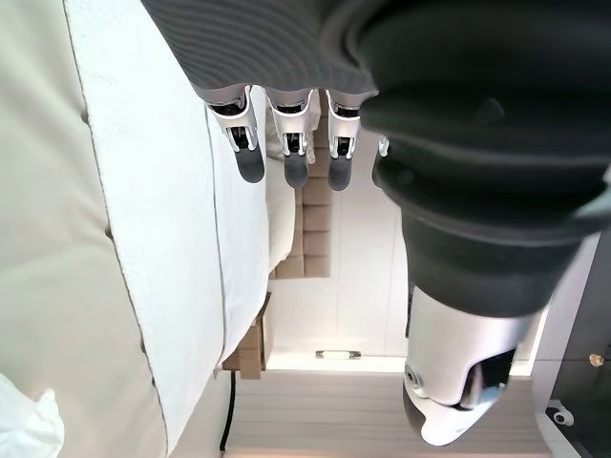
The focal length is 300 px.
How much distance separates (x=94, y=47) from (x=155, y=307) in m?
0.424

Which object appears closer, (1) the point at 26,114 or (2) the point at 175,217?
(1) the point at 26,114

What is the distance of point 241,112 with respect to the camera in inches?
4.99

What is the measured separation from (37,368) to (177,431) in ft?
1.429

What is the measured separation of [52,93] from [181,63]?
0.401 metres

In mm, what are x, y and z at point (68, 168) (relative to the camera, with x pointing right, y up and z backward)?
(-307, 98, -371)

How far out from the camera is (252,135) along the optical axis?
14.9 cm

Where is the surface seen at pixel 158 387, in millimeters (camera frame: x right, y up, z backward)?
(-307, -281, -588)

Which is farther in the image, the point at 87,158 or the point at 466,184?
the point at 87,158

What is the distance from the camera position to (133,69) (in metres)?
0.483

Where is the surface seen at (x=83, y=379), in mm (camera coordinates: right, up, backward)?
(-317, -184, -409)

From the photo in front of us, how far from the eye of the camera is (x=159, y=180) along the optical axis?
1.847 ft

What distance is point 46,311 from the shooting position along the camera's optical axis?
0.352 meters

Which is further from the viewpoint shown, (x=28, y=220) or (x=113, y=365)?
(x=113, y=365)

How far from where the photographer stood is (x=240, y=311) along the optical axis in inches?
40.76

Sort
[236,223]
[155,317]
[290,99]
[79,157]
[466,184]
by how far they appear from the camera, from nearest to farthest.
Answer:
1. [466,184]
2. [290,99]
3. [79,157]
4. [155,317]
5. [236,223]

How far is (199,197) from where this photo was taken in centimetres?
72.7

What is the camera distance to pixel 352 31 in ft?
0.184

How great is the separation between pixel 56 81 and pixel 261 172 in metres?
0.359

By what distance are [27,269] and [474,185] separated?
0.445 metres

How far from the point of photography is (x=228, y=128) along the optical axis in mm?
138

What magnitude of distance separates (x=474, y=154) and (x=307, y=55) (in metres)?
0.043

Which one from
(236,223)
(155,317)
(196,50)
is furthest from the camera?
(236,223)
